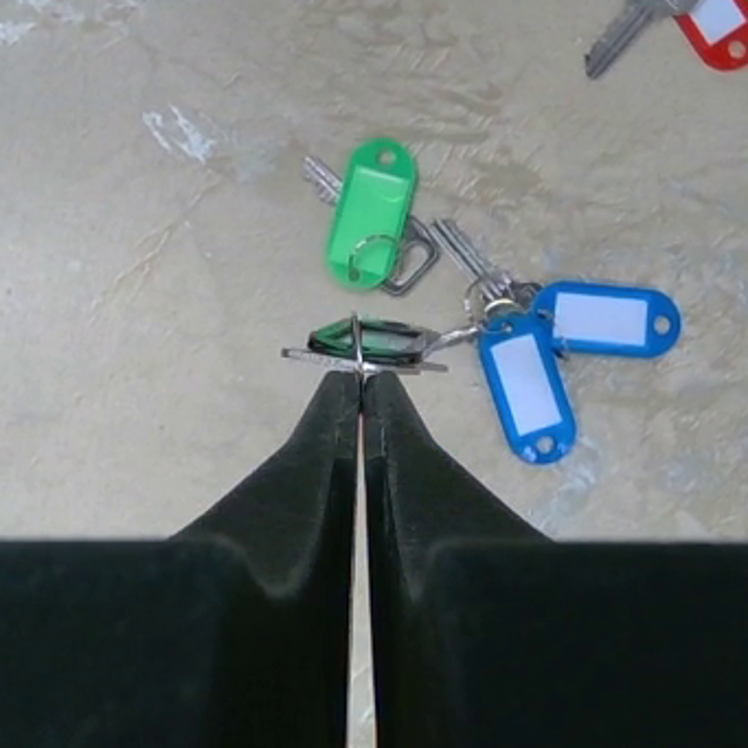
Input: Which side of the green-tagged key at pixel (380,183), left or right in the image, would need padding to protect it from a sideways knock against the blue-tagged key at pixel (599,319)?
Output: Right.
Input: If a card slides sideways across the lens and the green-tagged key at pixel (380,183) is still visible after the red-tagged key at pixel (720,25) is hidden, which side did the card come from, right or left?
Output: Right.
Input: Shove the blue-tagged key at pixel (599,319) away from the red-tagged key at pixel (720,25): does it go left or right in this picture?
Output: Left.
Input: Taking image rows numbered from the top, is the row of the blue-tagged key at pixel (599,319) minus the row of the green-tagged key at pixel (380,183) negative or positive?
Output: Positive.
